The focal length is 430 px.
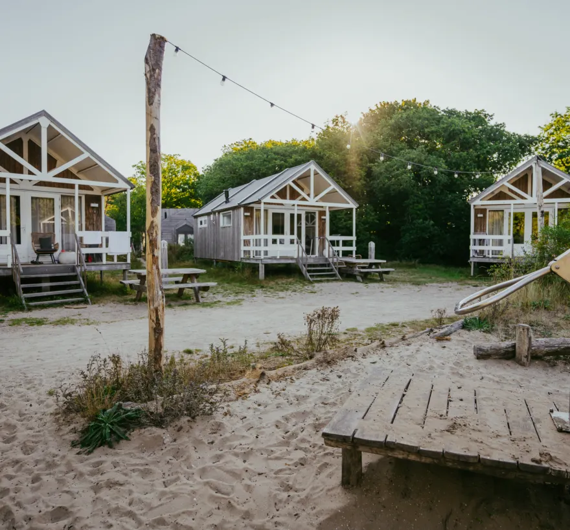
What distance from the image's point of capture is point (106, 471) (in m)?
3.33

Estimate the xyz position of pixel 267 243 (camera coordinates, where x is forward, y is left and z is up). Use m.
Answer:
(20.17, 0.83, 0.99)

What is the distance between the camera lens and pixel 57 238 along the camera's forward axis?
49.0ft

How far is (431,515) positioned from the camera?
2.81 metres

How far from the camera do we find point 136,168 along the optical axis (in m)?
59.6

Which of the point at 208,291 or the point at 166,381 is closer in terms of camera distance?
the point at 166,381

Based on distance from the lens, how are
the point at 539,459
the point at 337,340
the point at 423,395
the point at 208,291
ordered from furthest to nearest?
the point at 208,291, the point at 337,340, the point at 423,395, the point at 539,459

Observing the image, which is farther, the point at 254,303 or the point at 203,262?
the point at 203,262

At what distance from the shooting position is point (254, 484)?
3184 mm

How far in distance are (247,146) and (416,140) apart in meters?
26.1

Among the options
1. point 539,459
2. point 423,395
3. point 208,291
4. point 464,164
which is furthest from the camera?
point 464,164

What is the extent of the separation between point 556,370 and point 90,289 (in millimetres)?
12498

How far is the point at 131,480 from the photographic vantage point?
3.23 m

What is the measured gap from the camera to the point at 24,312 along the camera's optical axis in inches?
409

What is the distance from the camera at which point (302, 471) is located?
3.33 metres

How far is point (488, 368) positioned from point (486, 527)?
3041 millimetres

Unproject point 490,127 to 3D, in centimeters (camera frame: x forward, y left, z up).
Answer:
(2702, -1285, 863)

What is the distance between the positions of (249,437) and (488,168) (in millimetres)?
26234

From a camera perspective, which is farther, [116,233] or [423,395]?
[116,233]

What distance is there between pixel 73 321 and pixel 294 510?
800cm

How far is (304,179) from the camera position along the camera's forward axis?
2089 cm

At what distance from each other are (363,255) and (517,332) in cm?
2069

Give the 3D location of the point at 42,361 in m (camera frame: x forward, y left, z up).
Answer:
(6.10, 3.43, -1.36)
